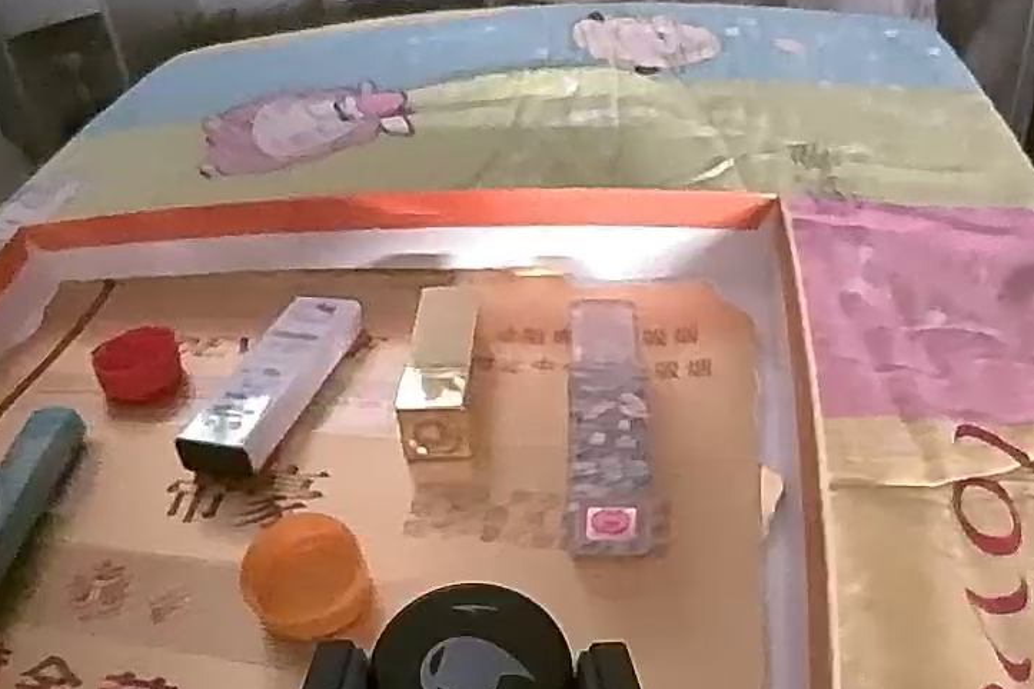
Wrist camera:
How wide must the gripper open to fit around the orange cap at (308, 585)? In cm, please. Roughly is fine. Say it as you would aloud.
three centimetres
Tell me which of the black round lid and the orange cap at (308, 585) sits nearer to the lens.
the black round lid
